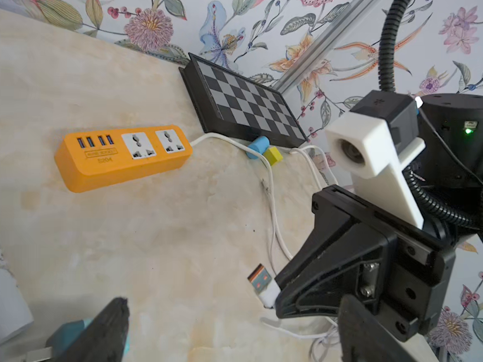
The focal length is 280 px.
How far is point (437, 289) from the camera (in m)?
0.167
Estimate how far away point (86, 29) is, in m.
0.449
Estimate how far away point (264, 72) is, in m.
0.798
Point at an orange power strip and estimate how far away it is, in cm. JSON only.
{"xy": [122, 156], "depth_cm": 30.0}
